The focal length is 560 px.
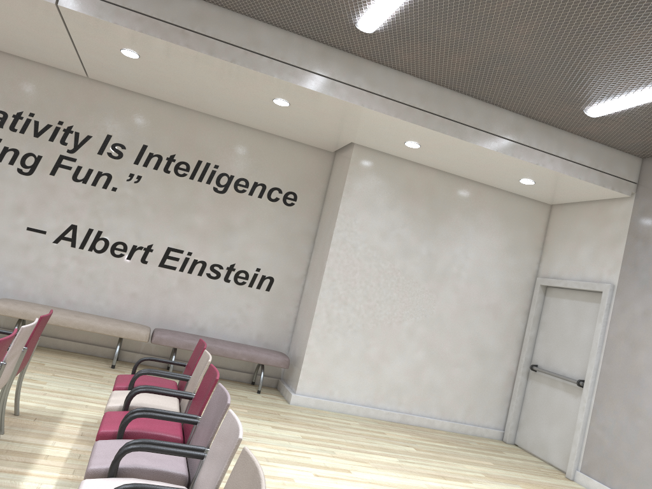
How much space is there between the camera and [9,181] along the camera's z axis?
7137 millimetres

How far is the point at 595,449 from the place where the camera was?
21.6 feet

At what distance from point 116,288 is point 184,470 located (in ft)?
16.5

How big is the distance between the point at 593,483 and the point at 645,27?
494 cm

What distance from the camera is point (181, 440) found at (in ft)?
11.3

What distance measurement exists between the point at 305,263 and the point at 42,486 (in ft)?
16.7

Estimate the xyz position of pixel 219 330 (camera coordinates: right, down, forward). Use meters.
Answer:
(-1.48, 1.19, 7.88)

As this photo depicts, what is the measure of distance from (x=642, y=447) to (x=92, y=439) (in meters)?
5.47

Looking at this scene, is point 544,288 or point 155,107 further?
point 544,288

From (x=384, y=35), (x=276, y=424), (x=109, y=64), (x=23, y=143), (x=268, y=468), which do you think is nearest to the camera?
(x=268, y=468)

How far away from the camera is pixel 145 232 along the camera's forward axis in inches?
299

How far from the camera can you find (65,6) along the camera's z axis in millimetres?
5126

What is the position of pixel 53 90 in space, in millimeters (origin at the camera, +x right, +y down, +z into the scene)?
(-3508, -1989, 7277)

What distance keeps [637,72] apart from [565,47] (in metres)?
0.72

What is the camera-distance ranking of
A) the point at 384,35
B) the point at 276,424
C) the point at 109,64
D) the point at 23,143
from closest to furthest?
the point at 384,35, the point at 276,424, the point at 109,64, the point at 23,143

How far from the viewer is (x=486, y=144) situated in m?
6.35

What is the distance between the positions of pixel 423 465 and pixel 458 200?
12.1ft

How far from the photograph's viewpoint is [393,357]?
25.2 feet

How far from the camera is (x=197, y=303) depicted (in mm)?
7782

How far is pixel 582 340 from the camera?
285 inches

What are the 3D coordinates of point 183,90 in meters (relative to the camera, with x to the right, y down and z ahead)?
(-1.74, -1.89, 6.88)

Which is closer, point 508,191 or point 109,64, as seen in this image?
point 109,64

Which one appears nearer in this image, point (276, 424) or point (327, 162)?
point (276, 424)
